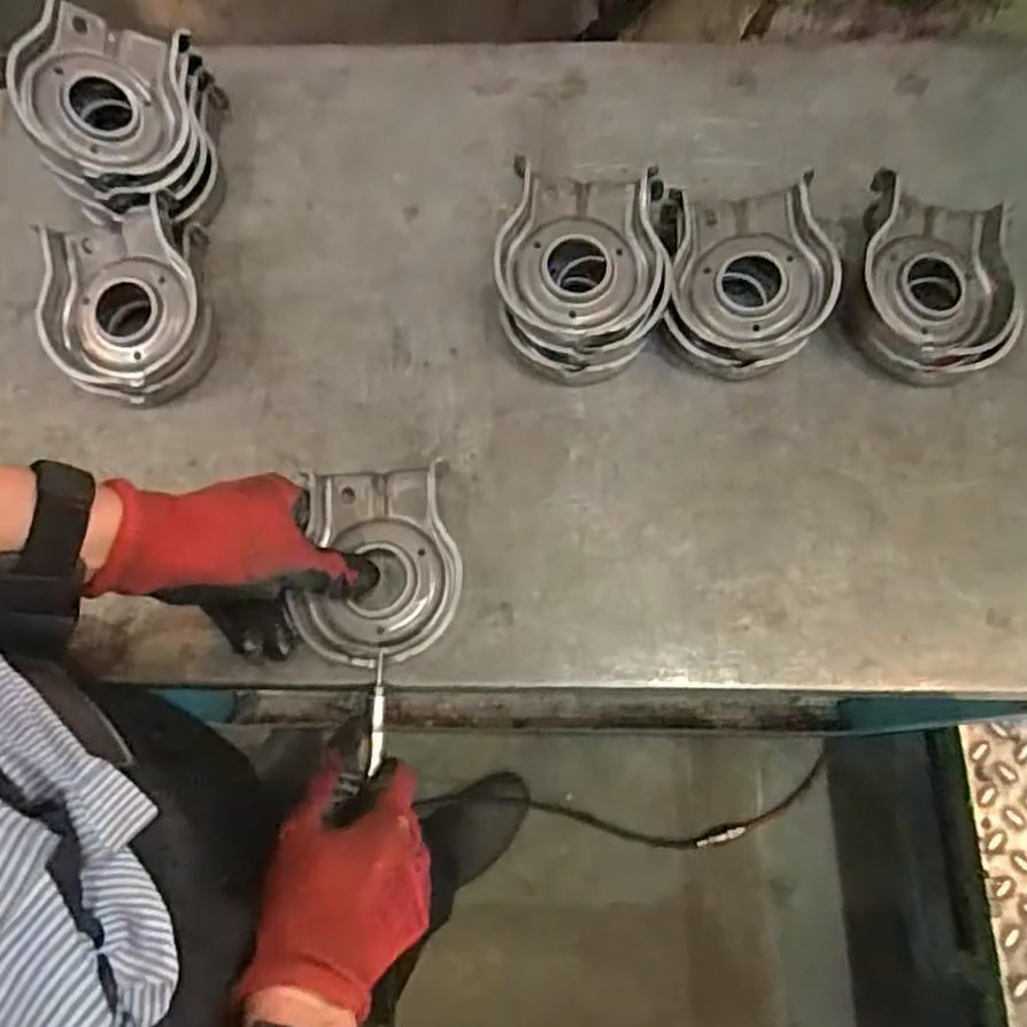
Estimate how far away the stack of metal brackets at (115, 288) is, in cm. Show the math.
Opposite edges: (153, 195), (153, 406)
Real size: about 14.3 cm
Size in the image = 406 - 195 = 211 px
Focal length: about 770 px
Depth = focal length * real size / size in the image = 770 * 14.3 / 211 = 52.2 cm
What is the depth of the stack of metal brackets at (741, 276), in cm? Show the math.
Opposite edges: (752, 196), (752, 377)
Real size: about 12.2 cm
Size in the image = 377 - 196 = 181 px
Depth = focal length * real size / size in the image = 770 * 12.2 / 181 = 51.9 cm
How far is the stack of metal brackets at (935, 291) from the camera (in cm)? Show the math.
Opposite edges: (896, 171), (897, 380)
Real size: about 13.9 cm
Size in the image = sqrt((897 - 896)^2 + (380 - 171)^2) = 209 px
Depth = focal length * real size / size in the image = 770 * 13.9 / 209 = 51.2 cm
